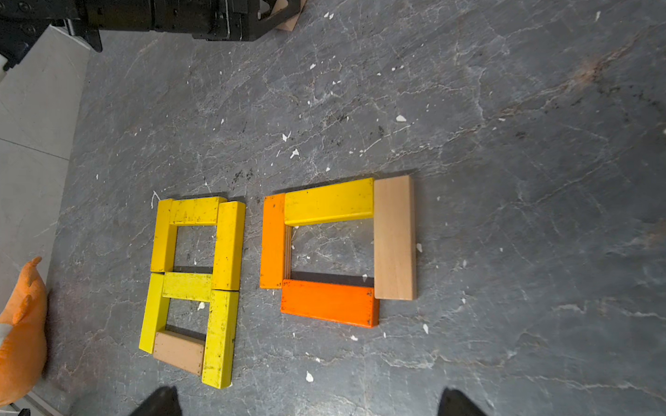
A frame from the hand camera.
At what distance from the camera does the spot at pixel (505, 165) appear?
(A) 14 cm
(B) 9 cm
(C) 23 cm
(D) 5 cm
C
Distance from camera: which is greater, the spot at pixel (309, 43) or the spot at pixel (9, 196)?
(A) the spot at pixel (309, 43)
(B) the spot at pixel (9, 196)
B
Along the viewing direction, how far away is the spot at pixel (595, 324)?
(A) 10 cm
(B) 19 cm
B
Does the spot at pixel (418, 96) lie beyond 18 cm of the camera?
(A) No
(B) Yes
B
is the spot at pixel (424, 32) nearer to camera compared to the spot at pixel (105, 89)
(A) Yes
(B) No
A
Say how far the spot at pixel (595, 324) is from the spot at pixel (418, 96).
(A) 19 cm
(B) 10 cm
A
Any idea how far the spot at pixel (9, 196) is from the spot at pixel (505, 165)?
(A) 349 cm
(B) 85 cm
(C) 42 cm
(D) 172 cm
B
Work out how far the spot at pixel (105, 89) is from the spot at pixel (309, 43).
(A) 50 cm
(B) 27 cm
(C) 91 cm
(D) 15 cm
A
